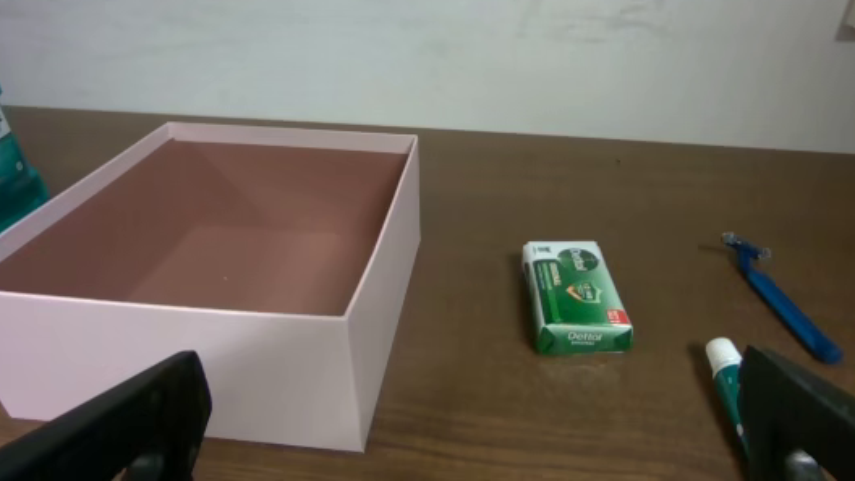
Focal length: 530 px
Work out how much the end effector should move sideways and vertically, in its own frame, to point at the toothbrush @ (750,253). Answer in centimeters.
22.4 right, then 14.4 down
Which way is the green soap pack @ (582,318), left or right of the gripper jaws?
right
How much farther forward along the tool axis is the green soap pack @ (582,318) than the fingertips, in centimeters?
18.3
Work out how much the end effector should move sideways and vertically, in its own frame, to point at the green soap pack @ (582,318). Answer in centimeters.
7.2 right, then 13.1 down
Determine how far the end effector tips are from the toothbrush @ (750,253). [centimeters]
38.5
